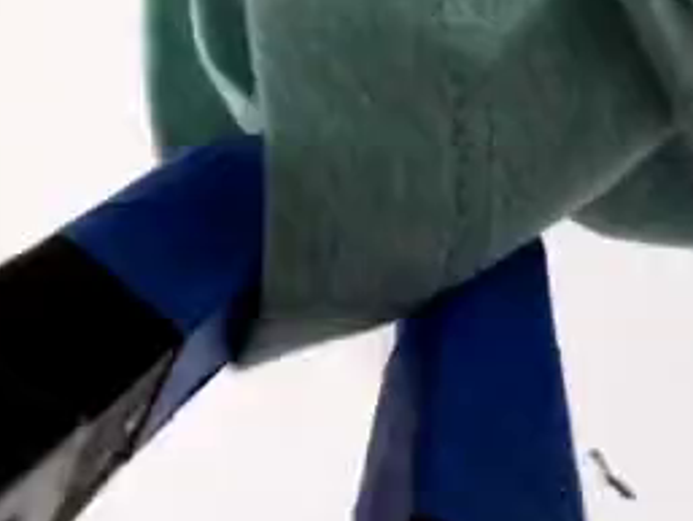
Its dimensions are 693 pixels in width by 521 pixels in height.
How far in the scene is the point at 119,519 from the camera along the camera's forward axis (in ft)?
1.17

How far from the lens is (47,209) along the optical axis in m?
0.33

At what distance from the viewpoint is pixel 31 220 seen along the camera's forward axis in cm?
33.0

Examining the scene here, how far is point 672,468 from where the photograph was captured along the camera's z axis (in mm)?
241

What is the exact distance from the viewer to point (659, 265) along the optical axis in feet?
0.74

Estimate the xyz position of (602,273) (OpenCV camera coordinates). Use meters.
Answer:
(0.046, 0.002, 0.234)

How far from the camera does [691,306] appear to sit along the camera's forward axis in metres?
0.23

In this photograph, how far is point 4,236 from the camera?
34.0 centimetres

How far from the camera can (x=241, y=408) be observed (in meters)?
0.31

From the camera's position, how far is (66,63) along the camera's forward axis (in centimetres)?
30.0
